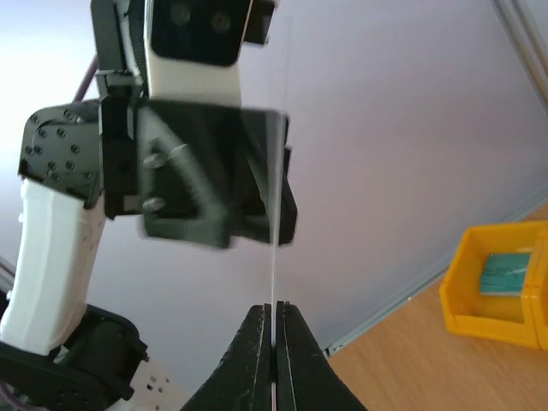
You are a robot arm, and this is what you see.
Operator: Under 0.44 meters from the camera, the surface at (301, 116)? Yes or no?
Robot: no
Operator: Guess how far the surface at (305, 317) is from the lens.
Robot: around 73.7 centimeters
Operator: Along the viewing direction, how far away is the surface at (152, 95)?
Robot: around 15.4 centimeters
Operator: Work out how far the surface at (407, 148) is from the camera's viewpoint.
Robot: around 63.8 centimeters
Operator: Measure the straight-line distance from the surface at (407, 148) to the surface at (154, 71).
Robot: around 57.9 centimeters
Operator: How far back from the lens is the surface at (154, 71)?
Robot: around 15.1 centimeters
